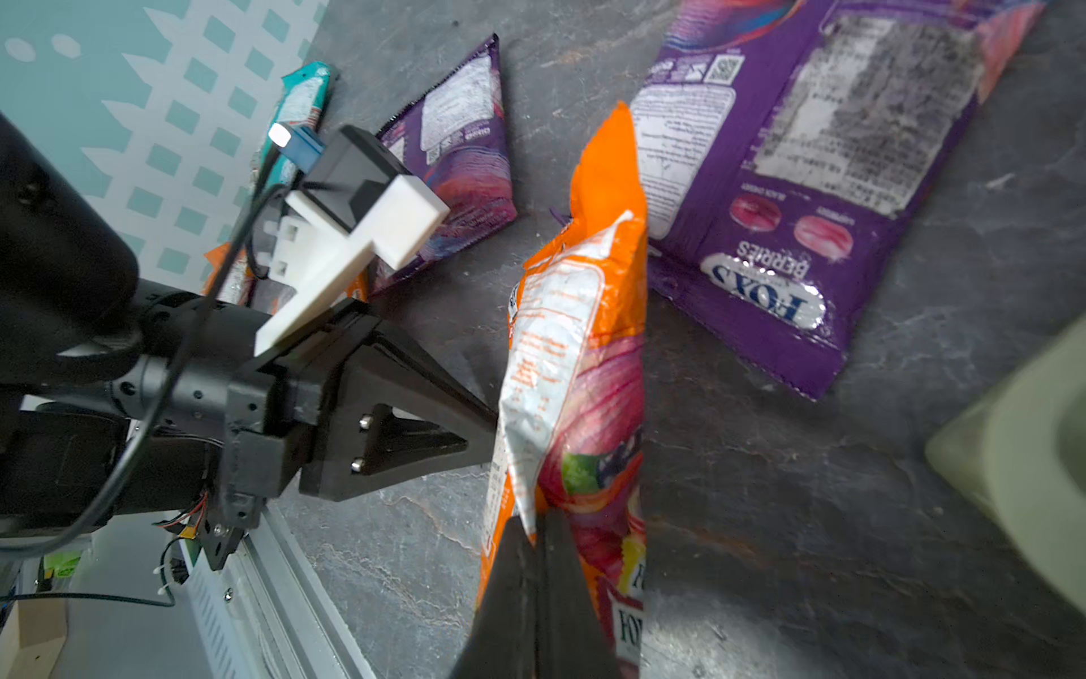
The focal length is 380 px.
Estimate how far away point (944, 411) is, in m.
0.120
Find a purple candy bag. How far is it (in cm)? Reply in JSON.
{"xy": [805, 107], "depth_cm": 14.1}
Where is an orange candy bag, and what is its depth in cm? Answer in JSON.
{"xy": [570, 406], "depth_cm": 9.1}
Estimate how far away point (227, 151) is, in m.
0.567
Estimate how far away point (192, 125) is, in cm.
53.1
